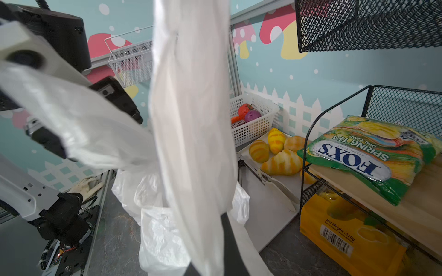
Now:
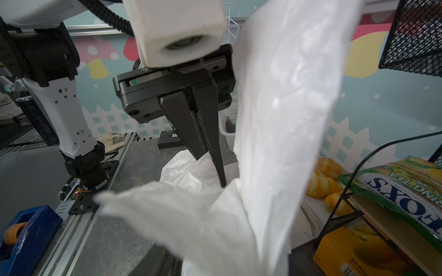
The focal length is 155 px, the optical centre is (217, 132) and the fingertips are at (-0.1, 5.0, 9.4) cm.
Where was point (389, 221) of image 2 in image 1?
[341, 178]
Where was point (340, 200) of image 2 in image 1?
[303, 173]
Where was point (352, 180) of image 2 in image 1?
[306, 152]
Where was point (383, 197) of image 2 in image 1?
[331, 159]
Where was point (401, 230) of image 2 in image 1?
[349, 182]
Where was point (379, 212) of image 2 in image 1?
[334, 173]
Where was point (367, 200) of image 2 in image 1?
[321, 166]
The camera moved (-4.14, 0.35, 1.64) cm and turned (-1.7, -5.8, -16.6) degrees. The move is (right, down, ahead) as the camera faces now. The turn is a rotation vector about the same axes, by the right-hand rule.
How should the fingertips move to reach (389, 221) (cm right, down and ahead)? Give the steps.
Match in image 1: (341, 178)
Lens distortion: small
With the camera's turn undone = (341, 178) rotated by (1.7, 5.8, 16.6) degrees = (347, 215)
Shift in x = 347 − 389 = -42 px
Pixels from centre = 347 − 217 = 130 px
Depth = (focal length × move right − pixels from centre × move ahead) ÷ shift = (155 × (-4.14) − 130 × 1.64) ÷ (-42) = (-641.7 − 213.2) ÷ (-42) = -854.9 ÷ (-42) = 20.4 cm
Right of the camera ≈ 22.8 cm
Down from the camera ≈ 11.1 cm
Offset = (right, down, depth) − fingertips = (22.8, 11.1, 20.4) − (-0.1, 5.0, 9.4) = (22.9, 6.1, 11.0) cm
Between the fingers? no
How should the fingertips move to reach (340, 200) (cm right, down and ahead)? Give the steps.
Match in image 1: (303, 173)
Lens distortion: small
With the camera's turn undone = (303, 173) rotated by (1.7, 5.8, 16.6) degrees = (308, 197)
Shift in x = 308 − 340 = -32 px
Pixels from centre = 308 − 217 = 91 px
Depth = (focal length × move right − pixels from centre × move ahead) ÷ shift = (155 × (-4.14) − 91 × 1.64) ÷ (-32) = (-641.7 − 149.24) ÷ (-32) = -790.94 ÷ (-32) = 24.7 cm
Right of the camera ≈ 19.6 cm
Down from the camera ≈ 10.3 cm
Offset = (right, down, depth) − fingertips = (19.6, 10.3, 24.7) − (-0.1, 5.0, 9.4) = (19.7, 5.3, 15.3) cm
Between the fingers? no
